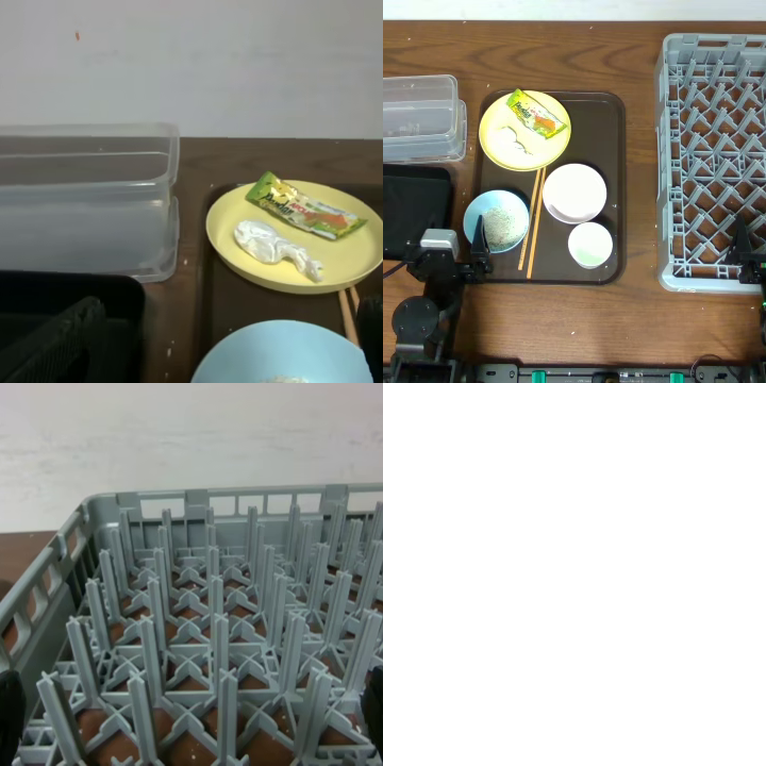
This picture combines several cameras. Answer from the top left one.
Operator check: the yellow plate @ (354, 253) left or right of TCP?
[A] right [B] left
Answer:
[A] right
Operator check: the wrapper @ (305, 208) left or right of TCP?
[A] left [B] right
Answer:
[B] right
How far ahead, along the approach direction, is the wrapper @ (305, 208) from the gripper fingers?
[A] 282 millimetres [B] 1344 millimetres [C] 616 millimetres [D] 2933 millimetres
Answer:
[A] 282 millimetres
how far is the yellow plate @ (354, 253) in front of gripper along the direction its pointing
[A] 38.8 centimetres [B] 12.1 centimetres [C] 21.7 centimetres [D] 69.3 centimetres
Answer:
[C] 21.7 centimetres
